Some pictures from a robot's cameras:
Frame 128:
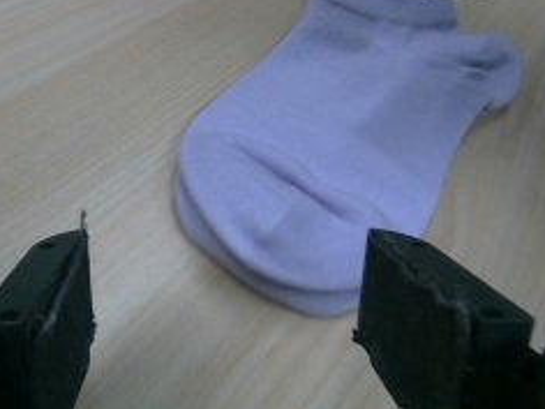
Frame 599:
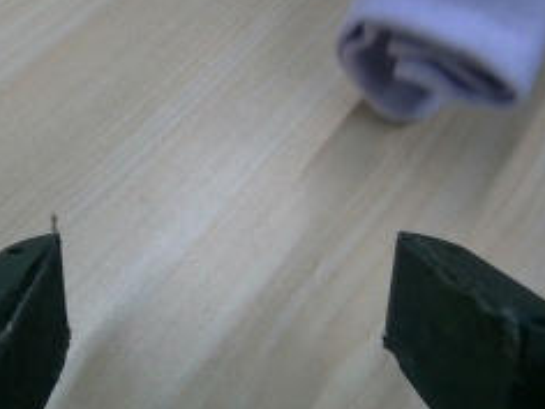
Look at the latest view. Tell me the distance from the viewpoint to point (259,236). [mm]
Roughly 136 millimeters.
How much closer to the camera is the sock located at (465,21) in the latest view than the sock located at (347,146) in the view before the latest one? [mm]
81 millimeters.
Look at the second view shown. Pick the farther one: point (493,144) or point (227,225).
Point (493,144).
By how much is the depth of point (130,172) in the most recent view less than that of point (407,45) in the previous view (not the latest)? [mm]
116 millimeters.
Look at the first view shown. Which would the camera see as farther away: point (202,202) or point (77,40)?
Point (77,40).
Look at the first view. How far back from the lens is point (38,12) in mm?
Roughly 181 millimeters.
